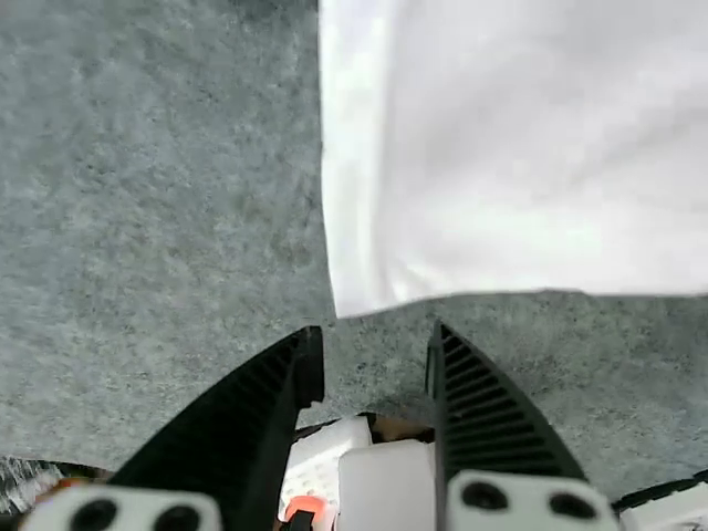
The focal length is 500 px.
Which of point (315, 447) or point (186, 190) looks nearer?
point (186, 190)

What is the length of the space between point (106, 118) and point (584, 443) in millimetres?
274

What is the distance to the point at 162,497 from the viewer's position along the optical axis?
0.238 ft

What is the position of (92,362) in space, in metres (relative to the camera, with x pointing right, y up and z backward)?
(-0.109, -0.045, -0.222)

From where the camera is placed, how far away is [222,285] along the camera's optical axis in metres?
0.199

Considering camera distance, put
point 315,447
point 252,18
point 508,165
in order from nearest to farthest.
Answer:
point 252,18 < point 508,165 < point 315,447

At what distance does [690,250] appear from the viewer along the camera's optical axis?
0.198m

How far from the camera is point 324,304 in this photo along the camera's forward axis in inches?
8.15

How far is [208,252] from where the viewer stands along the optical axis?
190 millimetres

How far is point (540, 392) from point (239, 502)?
204 mm

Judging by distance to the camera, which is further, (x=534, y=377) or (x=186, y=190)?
(x=534, y=377)

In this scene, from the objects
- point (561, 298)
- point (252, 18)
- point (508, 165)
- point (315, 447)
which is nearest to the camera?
point (252, 18)

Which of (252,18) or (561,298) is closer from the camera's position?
(252,18)

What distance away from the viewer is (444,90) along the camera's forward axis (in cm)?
15.8

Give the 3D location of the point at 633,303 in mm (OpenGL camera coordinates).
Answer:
(124, -19, -215)

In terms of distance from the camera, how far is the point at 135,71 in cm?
15.1

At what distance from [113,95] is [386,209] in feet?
0.316

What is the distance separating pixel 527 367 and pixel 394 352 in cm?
6.4

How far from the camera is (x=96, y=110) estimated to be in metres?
0.157

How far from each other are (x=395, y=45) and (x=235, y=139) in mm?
58

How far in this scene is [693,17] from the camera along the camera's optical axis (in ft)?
0.489

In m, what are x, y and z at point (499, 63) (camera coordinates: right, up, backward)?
(0.049, 0.060, -0.155)

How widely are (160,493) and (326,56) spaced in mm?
125
